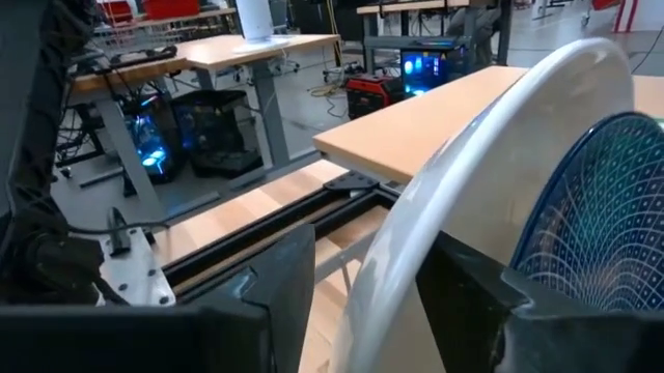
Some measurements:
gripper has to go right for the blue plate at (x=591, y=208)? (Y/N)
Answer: Y.
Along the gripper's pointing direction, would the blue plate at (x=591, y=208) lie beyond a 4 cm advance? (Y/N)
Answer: N.
